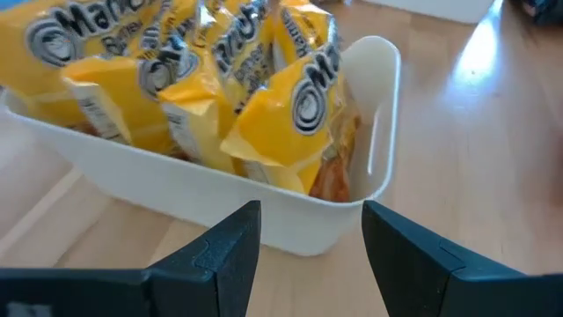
Suppose a grasp at the current spot misses the yellow Maruchan packet seen at (55, 31). Seen from the camera, which side of the yellow Maruchan packet seen at (55, 31) did the empty grasp land on, left or right?
a) right b) left
=> a
Suppose the image is mirrored so that its left and right trade places. Is the yellow Maruchan packet seen at (55, 31) then on the left or right side?
a) right b) left
=> a
